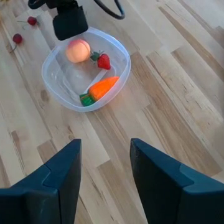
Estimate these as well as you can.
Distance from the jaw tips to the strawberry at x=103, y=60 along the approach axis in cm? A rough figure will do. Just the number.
36
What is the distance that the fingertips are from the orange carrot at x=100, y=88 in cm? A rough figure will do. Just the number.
31
